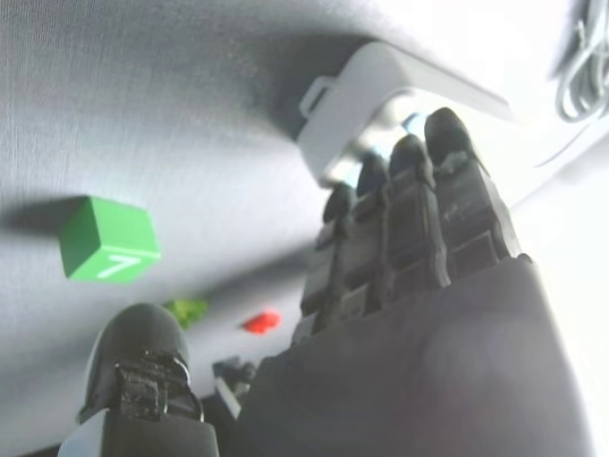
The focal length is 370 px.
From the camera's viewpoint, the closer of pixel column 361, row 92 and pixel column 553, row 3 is pixel column 361, row 92.
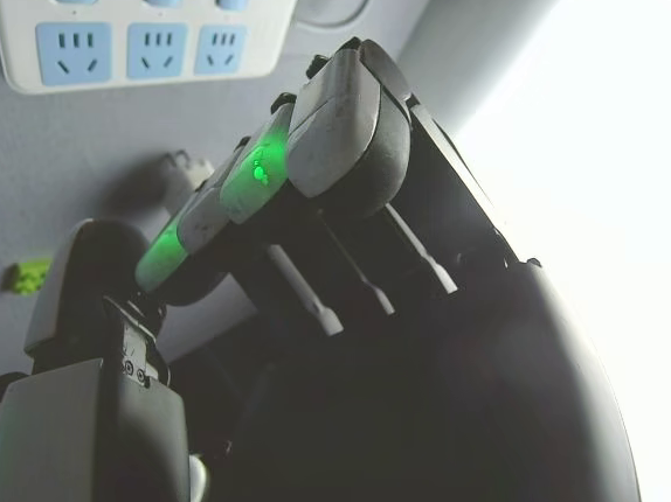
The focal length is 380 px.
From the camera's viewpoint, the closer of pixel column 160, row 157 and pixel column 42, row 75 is pixel column 42, row 75.
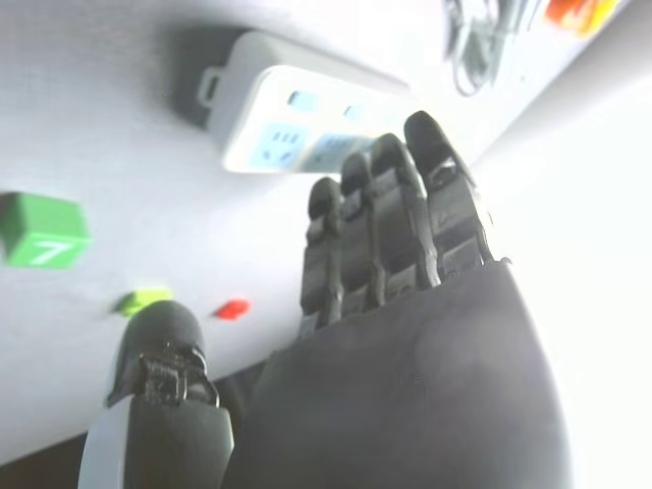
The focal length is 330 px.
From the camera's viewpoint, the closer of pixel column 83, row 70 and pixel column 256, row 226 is pixel column 83, row 70.
